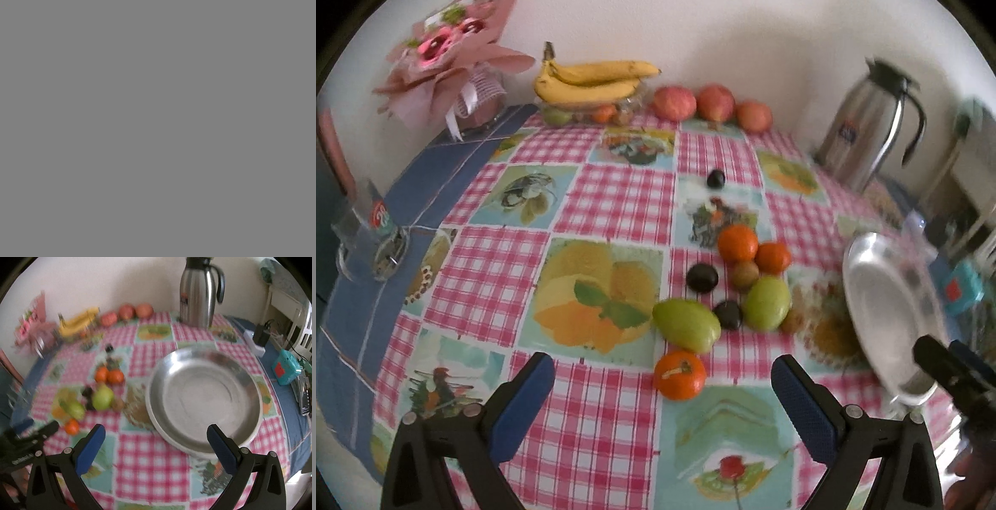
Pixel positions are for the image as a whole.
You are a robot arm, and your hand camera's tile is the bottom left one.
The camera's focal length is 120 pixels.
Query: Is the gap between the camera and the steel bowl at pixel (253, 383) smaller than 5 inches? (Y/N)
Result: N.
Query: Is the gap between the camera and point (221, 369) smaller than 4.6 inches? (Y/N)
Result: N.
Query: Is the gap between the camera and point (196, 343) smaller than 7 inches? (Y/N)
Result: N.
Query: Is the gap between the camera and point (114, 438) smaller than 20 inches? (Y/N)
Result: Y.
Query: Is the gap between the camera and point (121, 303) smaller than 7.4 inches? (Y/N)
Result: N.
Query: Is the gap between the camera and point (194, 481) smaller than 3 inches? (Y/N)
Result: N.
